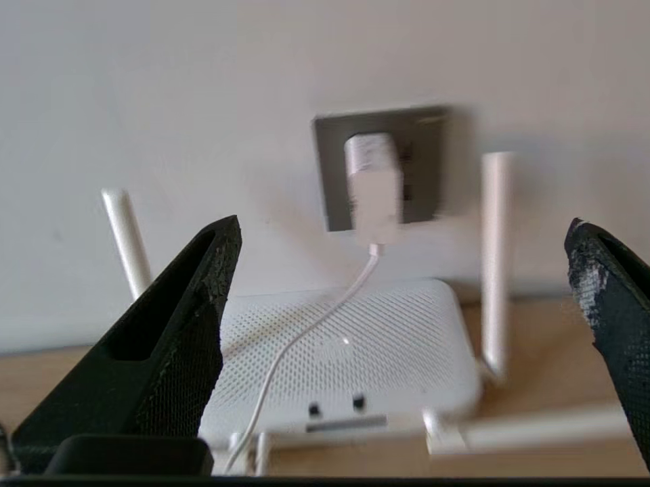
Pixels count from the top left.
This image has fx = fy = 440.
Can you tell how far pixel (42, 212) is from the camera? Approximately 12.5 in.
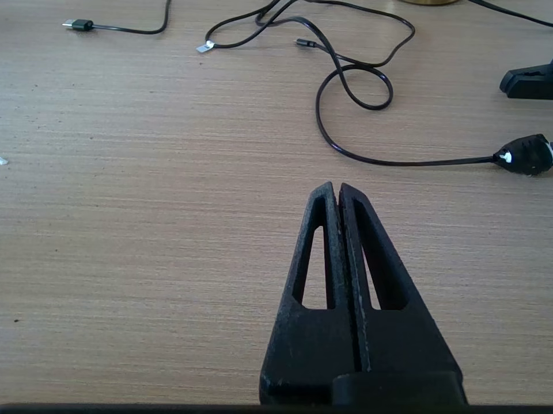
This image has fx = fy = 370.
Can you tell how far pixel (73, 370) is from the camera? Approximately 9.9 in.
